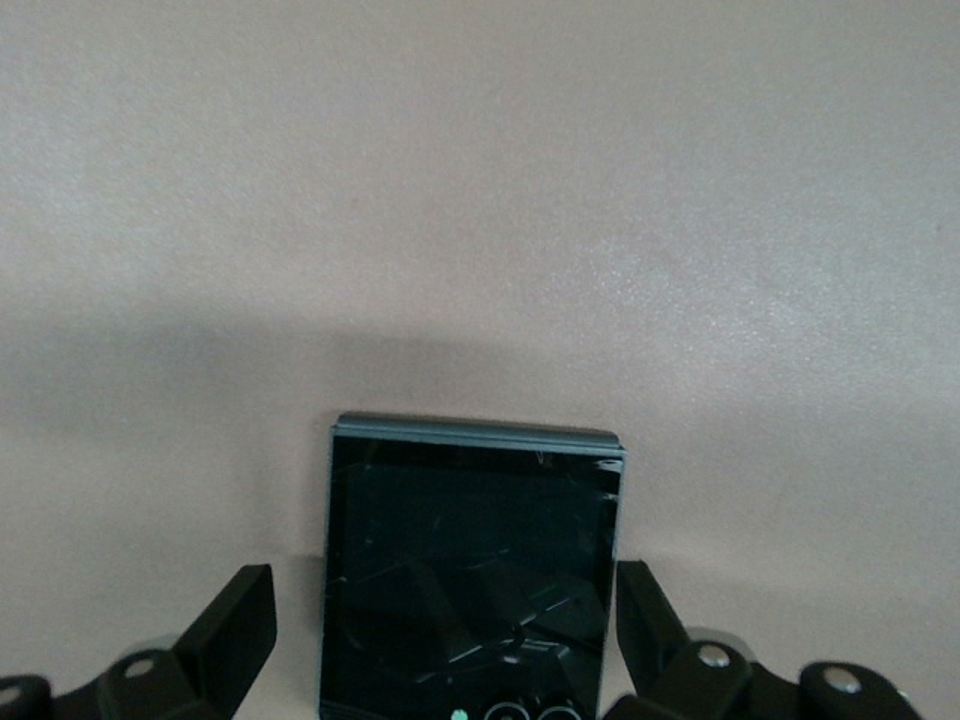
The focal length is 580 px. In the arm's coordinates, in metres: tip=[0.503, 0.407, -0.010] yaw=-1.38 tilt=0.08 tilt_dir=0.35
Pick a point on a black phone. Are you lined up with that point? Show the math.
Black phone: at (473, 557)
Going straight down, the gripper lands at: (445, 573)
Gap right in the picture ≈ 0.009 m
Gap up in the picture ≈ 0.014 m
Picture right, in the arm's axes = (cos(yaw), sin(yaw)) = (cos(-1.38), sin(-1.38)) = (0.190, -0.982)
Picture up, in the arm's axes = (-sin(yaw), cos(yaw)) = (0.982, 0.190)
Move = gap right × picture right + gap up × picture up = 0.009 × (0.190, -0.982) + 0.014 × (0.982, 0.190) = (0.015, -0.006) m
Goal = tip + move = (0.503, 0.407) + (0.015, -0.006) = (0.518, 0.401) m
Length of the move = √(0.015² + (-0.006)²) = 0.016 m
Lined up (within 0.02 m)? 0.016 < 0.02, so yes
